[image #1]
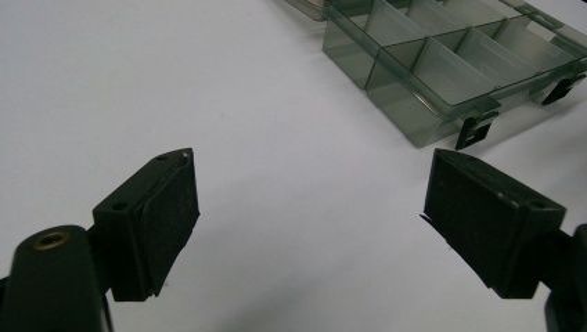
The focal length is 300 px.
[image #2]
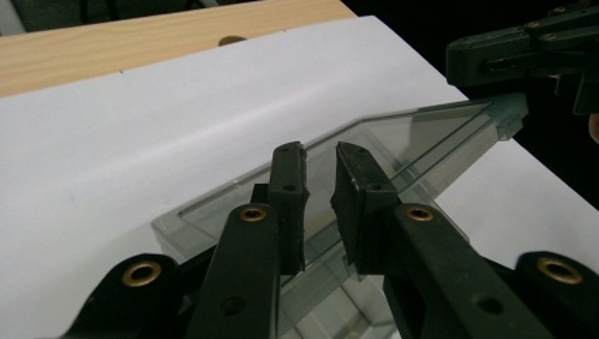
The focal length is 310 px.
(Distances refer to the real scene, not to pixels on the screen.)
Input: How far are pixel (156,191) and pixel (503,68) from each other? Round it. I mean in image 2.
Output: 0.25 m
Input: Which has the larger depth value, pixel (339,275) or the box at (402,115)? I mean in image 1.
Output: The box at (402,115) sits farther back.
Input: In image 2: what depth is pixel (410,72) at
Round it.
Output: Around 0.44 m.
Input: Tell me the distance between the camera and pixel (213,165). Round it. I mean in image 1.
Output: Looks like 0.18 m.
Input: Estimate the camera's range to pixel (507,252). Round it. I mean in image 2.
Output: 0.31 m or so.
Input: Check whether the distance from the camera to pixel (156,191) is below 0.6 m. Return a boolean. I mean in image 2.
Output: True
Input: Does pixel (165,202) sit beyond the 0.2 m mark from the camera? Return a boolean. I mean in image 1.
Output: False
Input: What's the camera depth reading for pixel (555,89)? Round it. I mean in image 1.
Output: About 0.24 m from the camera.
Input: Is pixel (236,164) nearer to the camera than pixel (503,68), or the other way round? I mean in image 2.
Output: Looks like pixel (503,68).
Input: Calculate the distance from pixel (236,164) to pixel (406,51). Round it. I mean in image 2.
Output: roughly 0.34 m
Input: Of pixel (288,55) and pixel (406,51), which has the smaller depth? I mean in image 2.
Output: pixel (288,55)
